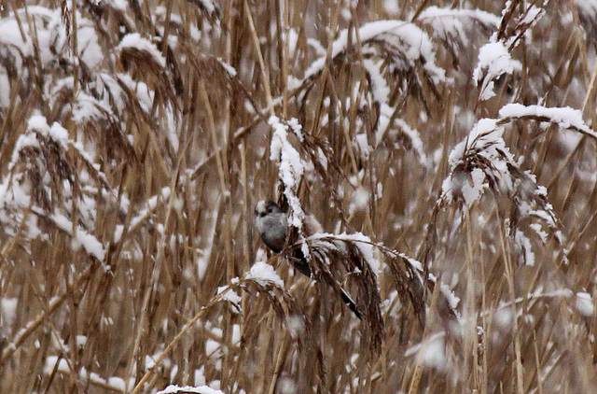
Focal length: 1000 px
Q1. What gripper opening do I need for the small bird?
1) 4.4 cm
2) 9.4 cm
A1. 1) 4.4 cm

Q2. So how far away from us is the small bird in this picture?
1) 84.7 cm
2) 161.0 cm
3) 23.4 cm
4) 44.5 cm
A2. 1) 84.7 cm

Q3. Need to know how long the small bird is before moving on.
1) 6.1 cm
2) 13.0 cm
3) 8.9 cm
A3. 2) 13.0 cm

